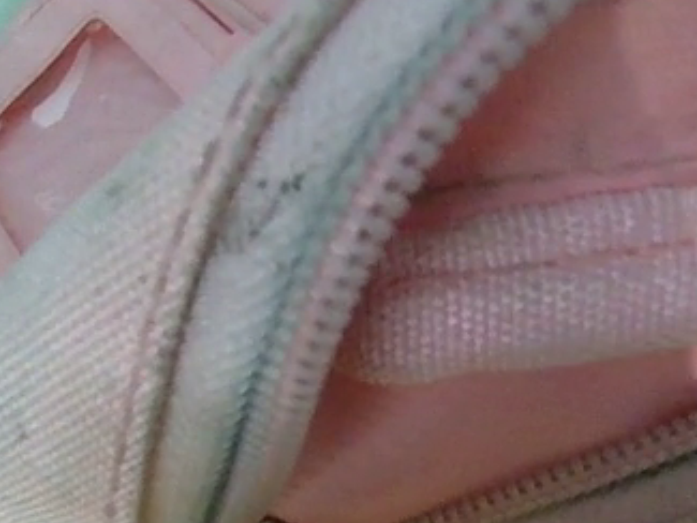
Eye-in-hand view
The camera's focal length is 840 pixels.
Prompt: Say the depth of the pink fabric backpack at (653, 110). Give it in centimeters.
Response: 7.4 centimeters

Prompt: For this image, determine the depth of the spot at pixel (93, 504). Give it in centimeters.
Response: 7.3 centimeters

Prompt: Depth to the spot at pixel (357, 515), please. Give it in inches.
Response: 3.3 inches

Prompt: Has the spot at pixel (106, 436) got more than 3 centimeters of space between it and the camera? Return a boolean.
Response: True

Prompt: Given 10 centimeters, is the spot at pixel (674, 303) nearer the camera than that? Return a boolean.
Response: True

